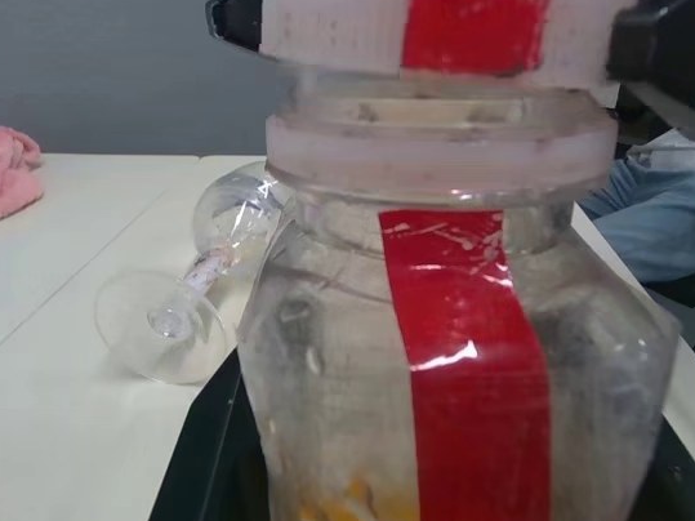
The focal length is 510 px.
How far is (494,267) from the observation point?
0.202 ft

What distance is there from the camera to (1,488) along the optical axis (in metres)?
0.220

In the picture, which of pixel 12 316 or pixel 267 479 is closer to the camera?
pixel 267 479

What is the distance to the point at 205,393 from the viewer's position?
0.071m

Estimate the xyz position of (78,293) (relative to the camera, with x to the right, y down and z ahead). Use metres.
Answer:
(-0.188, 0.023, 0.357)

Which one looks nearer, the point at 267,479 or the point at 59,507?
the point at 267,479

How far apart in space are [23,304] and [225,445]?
0.348m

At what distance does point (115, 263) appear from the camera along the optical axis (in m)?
0.394

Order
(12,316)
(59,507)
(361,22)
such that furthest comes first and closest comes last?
(12,316) > (59,507) > (361,22)

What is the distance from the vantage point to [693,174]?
948 millimetres

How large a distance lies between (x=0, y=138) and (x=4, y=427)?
42.1 cm

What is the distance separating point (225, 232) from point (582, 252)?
286 mm

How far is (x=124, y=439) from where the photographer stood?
0.241m

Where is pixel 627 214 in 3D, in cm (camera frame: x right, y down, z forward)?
(54.4, -8.9, 96.9)

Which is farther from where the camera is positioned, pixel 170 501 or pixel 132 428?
pixel 132 428

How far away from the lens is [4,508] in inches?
8.31

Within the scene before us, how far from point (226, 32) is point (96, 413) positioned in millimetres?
237

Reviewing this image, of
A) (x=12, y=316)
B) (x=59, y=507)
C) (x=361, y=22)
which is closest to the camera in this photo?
(x=361, y=22)

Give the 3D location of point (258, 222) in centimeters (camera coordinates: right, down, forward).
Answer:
(-6.1, -2.6, 35.2)

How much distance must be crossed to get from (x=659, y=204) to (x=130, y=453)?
1.019 metres

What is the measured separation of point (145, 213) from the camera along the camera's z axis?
0.480m

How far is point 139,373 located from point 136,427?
1.49 inches

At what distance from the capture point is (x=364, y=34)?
5.4cm
